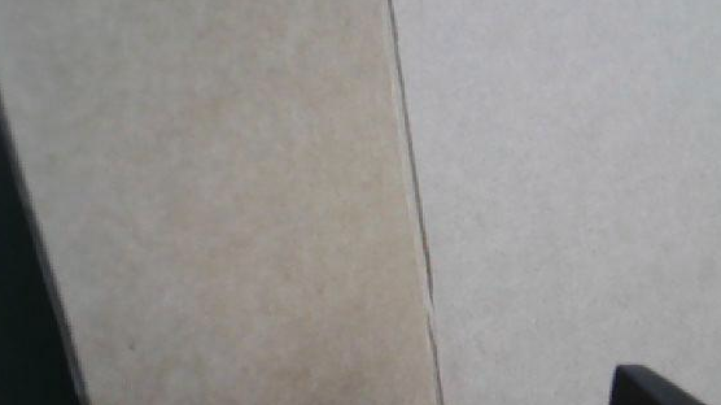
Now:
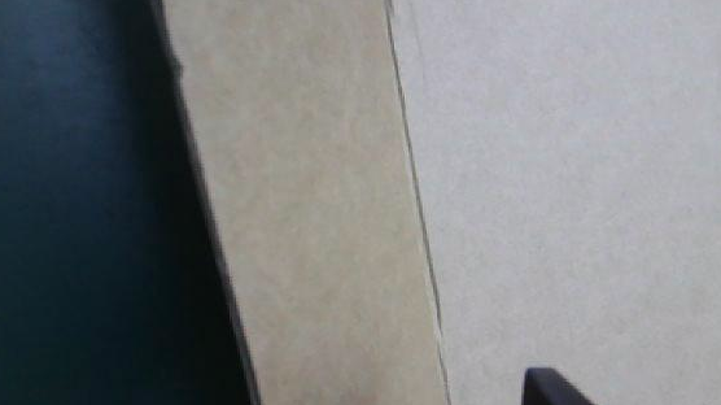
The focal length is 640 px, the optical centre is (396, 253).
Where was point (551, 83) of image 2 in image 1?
[563, 21]
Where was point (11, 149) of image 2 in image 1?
out of view
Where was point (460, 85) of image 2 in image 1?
[462, 15]
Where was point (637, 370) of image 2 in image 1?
[641, 349]
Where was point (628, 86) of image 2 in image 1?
[645, 30]
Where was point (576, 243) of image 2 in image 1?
[583, 206]
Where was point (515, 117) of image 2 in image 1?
[522, 57]
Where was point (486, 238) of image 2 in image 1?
[485, 196]
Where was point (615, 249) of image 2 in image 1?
[624, 215]
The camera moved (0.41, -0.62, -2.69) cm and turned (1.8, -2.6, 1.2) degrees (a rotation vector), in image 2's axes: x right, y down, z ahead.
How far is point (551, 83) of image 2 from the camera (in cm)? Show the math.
Match in image 1: (563, 21)
Lens distortion: small
With the camera's turn undone = (563, 21) rotated by (-1.8, 2.6, -1.2) degrees = (588, 37)
Disparity in y = 37 − 83 = -46 px
Pixels from centre = 37 − 253 = -216 px
Depth = (focal length × move down − pixels from centre × move ahead) / disparity = (640 × (-0.62) − (-216) × (-2.69)) / (-46) = (-396.8 − 581.04) / (-46) = -977.84 / (-46) = 21.3 cm
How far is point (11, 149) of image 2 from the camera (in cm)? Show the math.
Match in image 1: out of view, so can't triangulate
Depth by eye ≈ 15.0 cm
